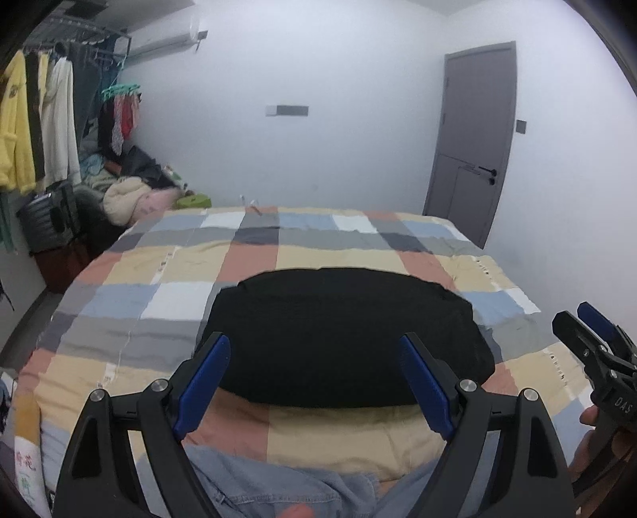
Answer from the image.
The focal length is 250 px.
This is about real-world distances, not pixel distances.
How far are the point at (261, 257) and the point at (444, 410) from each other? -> 797 mm
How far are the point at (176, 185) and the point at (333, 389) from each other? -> 2162 mm
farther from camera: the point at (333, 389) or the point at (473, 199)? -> the point at (473, 199)
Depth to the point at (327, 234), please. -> 1027 mm
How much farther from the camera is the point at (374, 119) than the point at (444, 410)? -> 1779 mm
